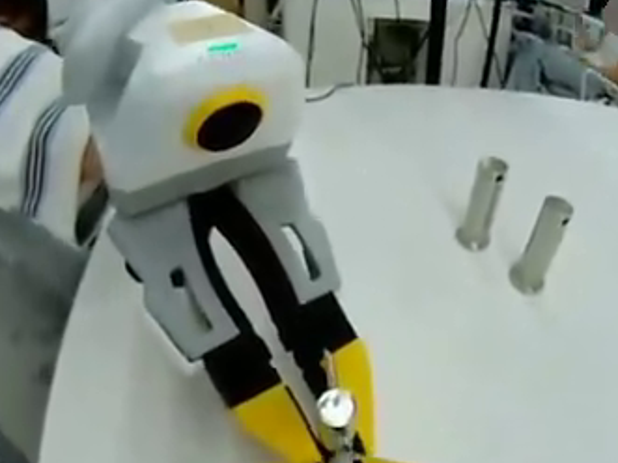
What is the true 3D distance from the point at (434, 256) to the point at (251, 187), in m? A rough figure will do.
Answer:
Approximately 0.15 metres.
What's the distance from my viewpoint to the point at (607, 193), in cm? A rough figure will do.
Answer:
Looks like 32 centimetres.
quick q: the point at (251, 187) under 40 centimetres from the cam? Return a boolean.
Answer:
true
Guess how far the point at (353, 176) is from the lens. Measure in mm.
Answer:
About 333 millimetres.
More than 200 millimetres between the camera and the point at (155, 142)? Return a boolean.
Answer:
false
